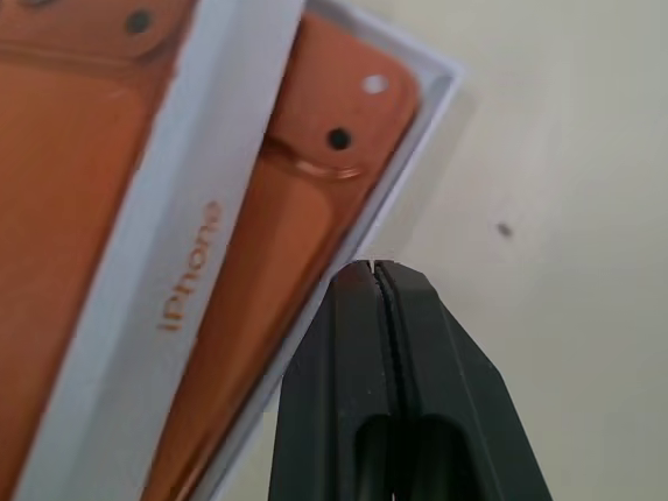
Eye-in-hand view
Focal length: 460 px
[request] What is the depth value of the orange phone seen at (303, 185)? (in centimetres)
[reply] 11.0 centimetres, roughly.
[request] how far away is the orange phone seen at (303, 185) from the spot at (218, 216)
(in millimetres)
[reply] That's roughly 28 millimetres.
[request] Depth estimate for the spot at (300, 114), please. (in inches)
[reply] Maybe 4.3 inches.
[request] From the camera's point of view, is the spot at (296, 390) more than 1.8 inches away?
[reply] yep
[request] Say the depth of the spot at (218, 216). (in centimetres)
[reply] 8.7 centimetres or so.
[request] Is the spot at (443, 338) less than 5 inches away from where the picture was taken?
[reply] yep
